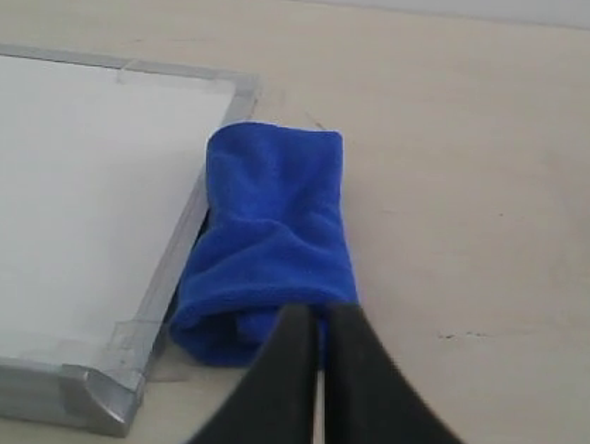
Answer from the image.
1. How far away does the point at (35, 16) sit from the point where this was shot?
614 millimetres
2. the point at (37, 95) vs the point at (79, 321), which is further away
the point at (37, 95)
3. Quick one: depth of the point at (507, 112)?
518 millimetres
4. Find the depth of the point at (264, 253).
342 millimetres
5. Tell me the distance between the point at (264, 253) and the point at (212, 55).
280 millimetres
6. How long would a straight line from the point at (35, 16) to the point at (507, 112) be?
411 millimetres
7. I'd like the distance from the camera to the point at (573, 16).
625 millimetres
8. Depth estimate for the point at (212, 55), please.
571 millimetres
